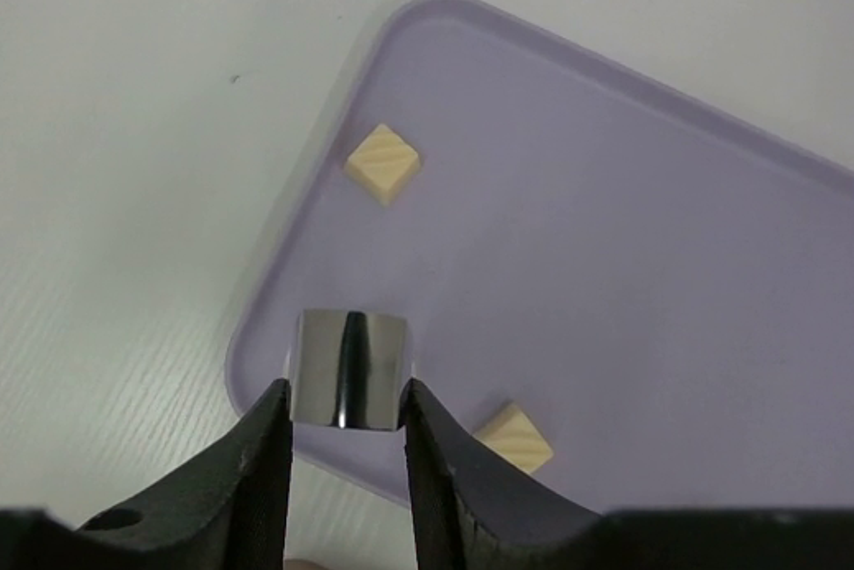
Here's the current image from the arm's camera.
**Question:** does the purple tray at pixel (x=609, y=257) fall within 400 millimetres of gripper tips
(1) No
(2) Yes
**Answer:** 2

